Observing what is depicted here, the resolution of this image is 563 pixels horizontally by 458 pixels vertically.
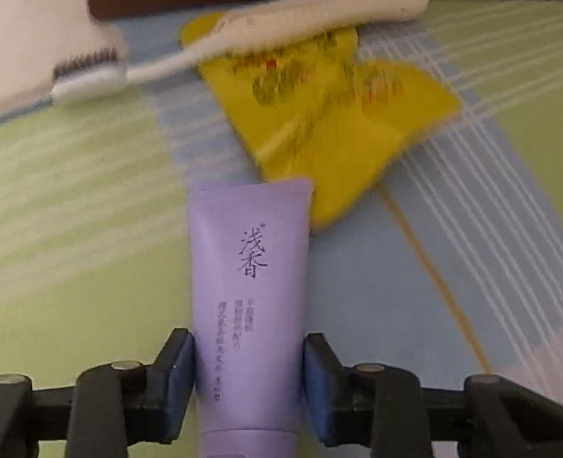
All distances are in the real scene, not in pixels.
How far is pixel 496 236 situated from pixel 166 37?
0.16 meters

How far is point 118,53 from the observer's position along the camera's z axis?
20.9 centimetres

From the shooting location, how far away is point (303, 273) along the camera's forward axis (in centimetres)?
15.4

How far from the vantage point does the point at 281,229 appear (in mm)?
155

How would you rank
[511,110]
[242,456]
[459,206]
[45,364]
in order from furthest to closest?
1. [511,110]
2. [459,206]
3. [45,364]
4. [242,456]

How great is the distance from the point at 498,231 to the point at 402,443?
0.500 feet

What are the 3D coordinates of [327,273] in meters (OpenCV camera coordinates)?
(0.016, 0.016, 0.188)

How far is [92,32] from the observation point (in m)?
0.21

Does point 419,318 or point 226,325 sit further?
point 419,318

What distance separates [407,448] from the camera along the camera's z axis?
2.90 inches

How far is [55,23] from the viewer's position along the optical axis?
212 millimetres

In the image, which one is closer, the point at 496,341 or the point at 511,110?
the point at 496,341

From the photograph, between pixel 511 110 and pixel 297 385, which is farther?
pixel 511 110

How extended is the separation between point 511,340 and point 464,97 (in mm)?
114

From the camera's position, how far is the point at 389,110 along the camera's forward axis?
0.613ft

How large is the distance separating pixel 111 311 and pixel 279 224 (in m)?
0.07

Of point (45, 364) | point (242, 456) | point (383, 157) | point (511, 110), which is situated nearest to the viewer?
point (242, 456)

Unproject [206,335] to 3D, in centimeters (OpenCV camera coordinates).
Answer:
(-2.0, 2.9, 14.3)

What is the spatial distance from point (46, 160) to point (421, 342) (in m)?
0.15

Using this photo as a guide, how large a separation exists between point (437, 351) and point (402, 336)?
14 millimetres

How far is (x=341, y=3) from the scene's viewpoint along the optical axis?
8.12 inches

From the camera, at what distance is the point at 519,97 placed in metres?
0.24

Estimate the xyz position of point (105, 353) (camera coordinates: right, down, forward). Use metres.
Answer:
(-0.057, 0.041, 0.164)
